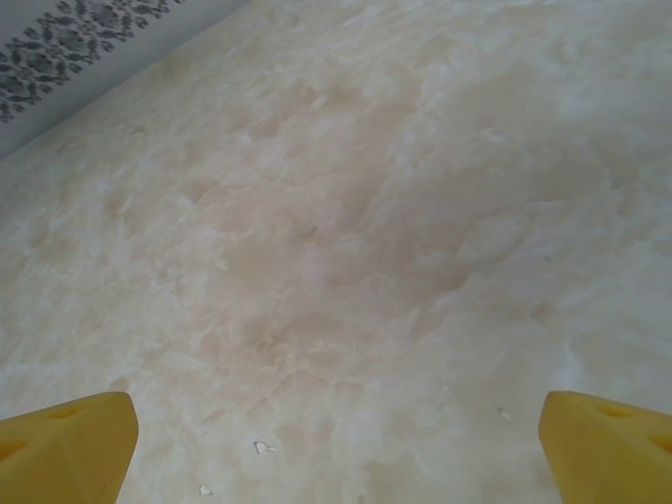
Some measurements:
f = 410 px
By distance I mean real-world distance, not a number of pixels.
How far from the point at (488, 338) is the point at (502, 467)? 2.6 inches
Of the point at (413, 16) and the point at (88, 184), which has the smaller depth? The point at (413, 16)
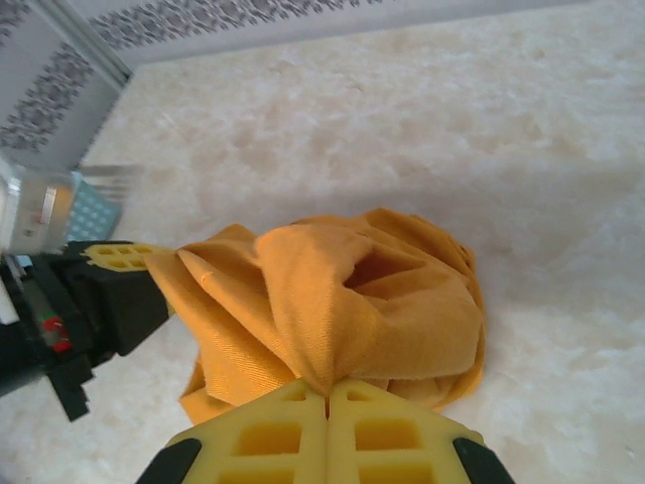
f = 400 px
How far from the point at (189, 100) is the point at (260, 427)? 27.9 inches
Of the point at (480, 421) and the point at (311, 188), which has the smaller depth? The point at (480, 421)
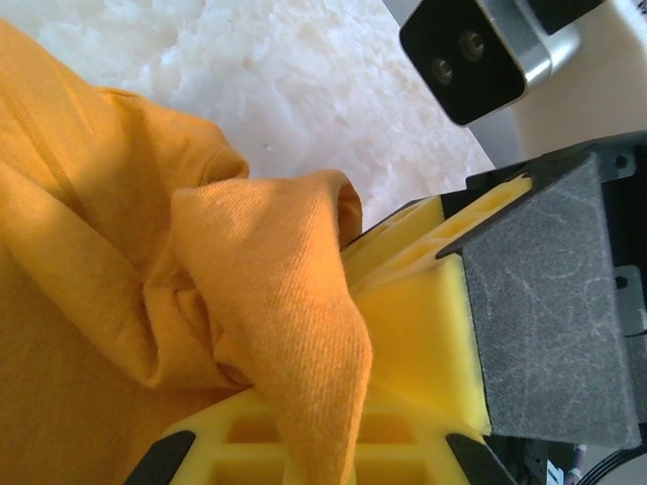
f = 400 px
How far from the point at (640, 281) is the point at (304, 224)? 2.9 inches
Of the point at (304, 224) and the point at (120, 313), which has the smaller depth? The point at (304, 224)
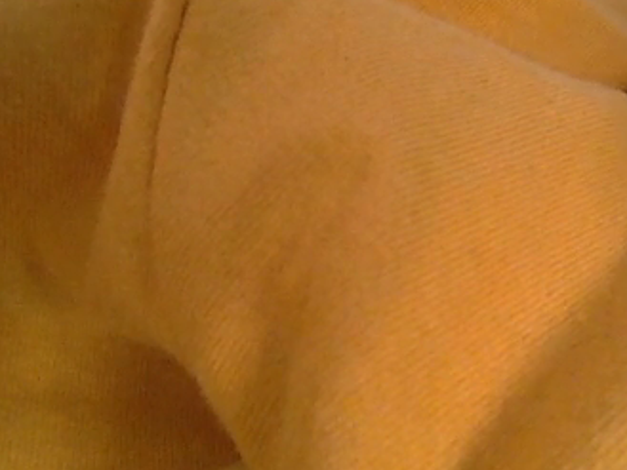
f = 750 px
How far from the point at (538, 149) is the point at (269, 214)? 1.0 inches
